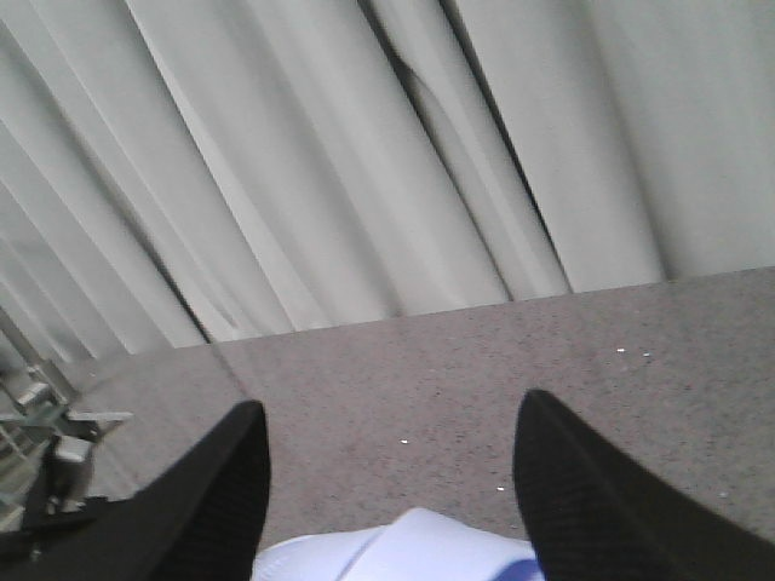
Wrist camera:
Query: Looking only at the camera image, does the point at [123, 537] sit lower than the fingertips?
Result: Yes.
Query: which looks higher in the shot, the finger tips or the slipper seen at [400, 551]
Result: The finger tips are higher in the shot.
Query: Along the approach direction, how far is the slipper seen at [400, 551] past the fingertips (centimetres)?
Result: Still 15.2 centimetres.
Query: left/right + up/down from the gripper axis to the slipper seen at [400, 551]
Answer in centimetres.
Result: Move 0.6 centimetres right and 18.2 centimetres down.
